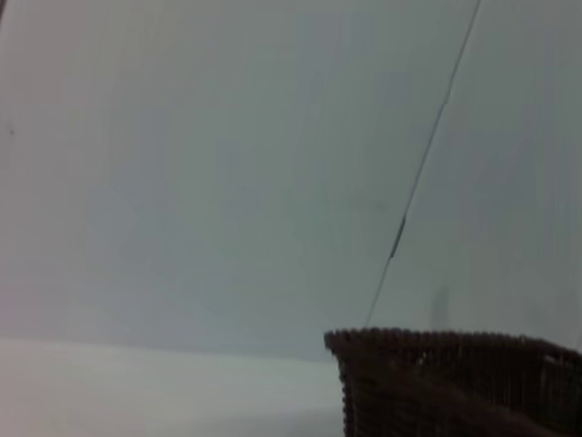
(1) So which is further, the spot at pixel (479, 246) or the spot at pixel (85, 354)?
Solution: the spot at pixel (479, 246)
(2) From where the camera sits, does the spot at pixel (139, 143) lie nearer than the spot at pixel (484, 211)?
Solution: yes
(3) Give the depth of the table at (129, 430) relative to the camera.
Solution: 44.6 centimetres
